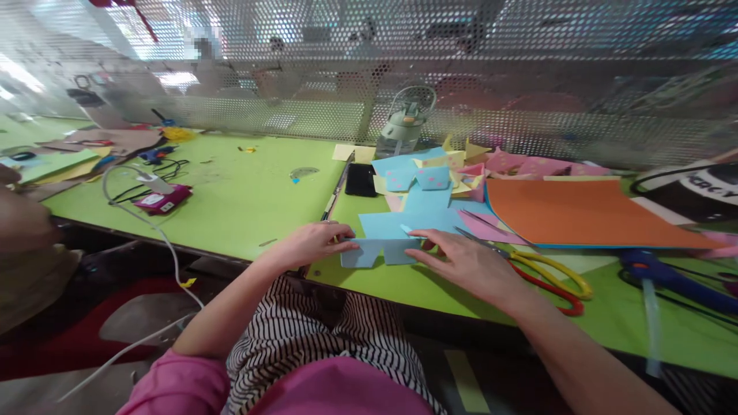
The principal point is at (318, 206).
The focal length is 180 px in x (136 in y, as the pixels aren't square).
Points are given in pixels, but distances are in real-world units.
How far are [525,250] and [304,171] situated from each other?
50.8cm

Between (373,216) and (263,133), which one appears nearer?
(373,216)

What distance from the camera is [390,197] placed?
0.433 m

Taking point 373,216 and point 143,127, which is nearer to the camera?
point 373,216

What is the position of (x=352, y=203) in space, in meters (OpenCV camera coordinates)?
(0.078, -0.009, 0.420)

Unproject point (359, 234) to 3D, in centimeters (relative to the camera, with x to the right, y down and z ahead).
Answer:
(7.8, 7.2, 35.3)

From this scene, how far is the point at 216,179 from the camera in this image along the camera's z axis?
0.506m

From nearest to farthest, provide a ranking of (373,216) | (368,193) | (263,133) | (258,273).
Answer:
(258,273) → (373,216) → (368,193) → (263,133)

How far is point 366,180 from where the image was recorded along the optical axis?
0.474m

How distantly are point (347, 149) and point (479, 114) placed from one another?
0.674 m

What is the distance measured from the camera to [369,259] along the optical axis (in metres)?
0.292

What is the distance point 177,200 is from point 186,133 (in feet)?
1.635

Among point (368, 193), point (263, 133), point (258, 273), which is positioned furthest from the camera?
point (263, 133)

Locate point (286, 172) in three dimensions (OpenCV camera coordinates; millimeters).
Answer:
(-92, -126, 514)

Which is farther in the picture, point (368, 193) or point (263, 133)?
point (263, 133)

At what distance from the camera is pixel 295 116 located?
82.9 centimetres

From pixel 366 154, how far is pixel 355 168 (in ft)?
0.231

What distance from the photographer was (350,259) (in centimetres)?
29.5

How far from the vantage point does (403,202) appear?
1.370 ft

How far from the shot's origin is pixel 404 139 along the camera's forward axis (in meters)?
0.502

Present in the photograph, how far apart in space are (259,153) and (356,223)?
1.478 ft

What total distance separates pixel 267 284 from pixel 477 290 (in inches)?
9.53

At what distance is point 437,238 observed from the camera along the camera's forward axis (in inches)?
9.72
